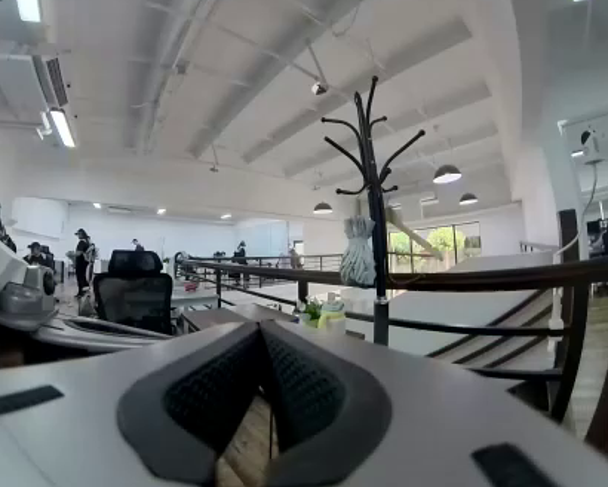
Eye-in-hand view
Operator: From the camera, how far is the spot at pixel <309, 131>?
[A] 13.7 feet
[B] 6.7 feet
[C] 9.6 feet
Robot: [A]
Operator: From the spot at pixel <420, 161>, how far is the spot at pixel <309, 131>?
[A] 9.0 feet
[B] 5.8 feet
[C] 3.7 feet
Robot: [A]
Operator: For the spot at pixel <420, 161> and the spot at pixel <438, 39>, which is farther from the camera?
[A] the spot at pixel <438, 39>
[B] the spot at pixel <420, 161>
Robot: [B]
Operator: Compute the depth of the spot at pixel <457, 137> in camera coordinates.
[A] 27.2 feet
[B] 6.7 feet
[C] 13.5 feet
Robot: [C]
